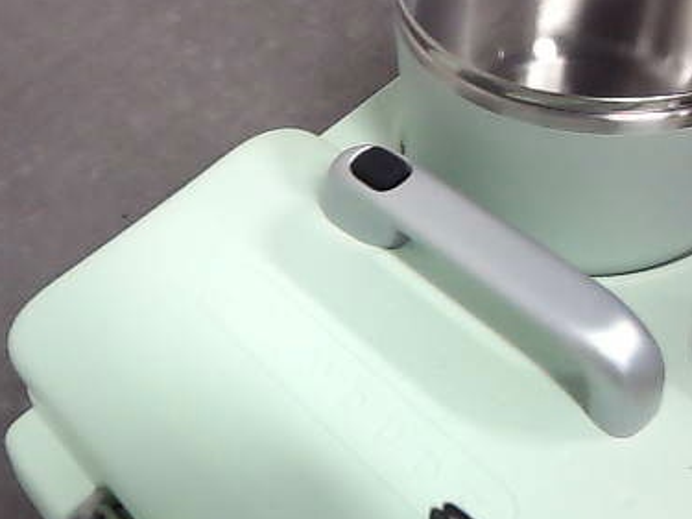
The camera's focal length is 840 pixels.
Between the spot at (50,313) and the spot at (482,274), which is further from where the shot was taken? -> The spot at (50,313)
Is the spot at (670,479) more distant from the camera than 60 centimetres? Return a boolean. -> False
what is distance of the spot at (416,111) to the camera
[centimetres] -> 35.0 centimetres
camera to the spot at (21,350) distance pls
[centimetres] -> 32.1 centimetres
The spot at (369,176): more than 20 centimetres from the lens or not? Return a boolean. -> True
Distance, the spot at (369,176) to the spot at (416,111) in centimetres? -> 5.7 centimetres
what is distance between the spot at (50,313) and the spot at (21,350)
[centimetres] -> 1.9 centimetres
What's the range from the camera to the spot at (606,181) in centimetres? -> 31.0 centimetres
